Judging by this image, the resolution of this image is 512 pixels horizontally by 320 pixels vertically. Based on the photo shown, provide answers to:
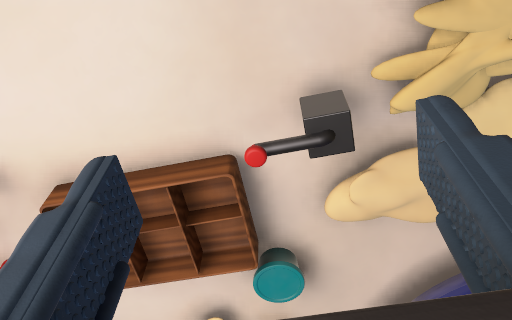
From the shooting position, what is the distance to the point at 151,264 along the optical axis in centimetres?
70.2

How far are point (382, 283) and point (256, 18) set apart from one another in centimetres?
45.3

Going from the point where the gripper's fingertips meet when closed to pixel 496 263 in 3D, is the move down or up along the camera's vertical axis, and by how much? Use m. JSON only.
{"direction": "down", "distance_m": 0.019}

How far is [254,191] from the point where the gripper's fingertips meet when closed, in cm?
49.9

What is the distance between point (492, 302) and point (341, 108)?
43.8 cm

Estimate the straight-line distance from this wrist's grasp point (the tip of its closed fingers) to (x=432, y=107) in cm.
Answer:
5.3

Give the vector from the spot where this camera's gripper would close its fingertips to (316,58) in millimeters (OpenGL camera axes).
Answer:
(68, 122, -402)

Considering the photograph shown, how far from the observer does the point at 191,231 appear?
2.157 feet

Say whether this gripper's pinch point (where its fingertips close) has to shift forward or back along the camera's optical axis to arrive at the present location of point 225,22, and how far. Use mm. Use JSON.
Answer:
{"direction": "forward", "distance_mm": 383}

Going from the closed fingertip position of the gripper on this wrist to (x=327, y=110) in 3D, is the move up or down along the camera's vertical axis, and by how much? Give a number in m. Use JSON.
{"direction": "up", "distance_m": 0.054}

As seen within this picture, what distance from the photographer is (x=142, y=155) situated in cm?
62.5

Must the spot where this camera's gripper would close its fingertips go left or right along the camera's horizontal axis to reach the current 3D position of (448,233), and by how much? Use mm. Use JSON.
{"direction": "right", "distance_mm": 46}

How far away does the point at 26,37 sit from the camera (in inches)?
21.57

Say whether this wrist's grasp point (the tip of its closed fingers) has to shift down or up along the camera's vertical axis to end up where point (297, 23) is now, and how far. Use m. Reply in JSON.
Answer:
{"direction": "up", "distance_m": 0.158}

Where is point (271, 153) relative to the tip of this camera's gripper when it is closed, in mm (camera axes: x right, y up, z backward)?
(12, 8, -341)

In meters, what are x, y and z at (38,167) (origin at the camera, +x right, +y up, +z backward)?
(-0.296, -0.010, -0.637)

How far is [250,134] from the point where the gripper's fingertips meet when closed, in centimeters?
45.5

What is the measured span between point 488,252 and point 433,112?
0.046 metres

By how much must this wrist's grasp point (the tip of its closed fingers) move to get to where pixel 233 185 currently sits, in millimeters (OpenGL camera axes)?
(-32, -30, -429)

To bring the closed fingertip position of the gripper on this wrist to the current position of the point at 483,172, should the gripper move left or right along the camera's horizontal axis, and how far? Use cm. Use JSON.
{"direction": "right", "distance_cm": 4.6}
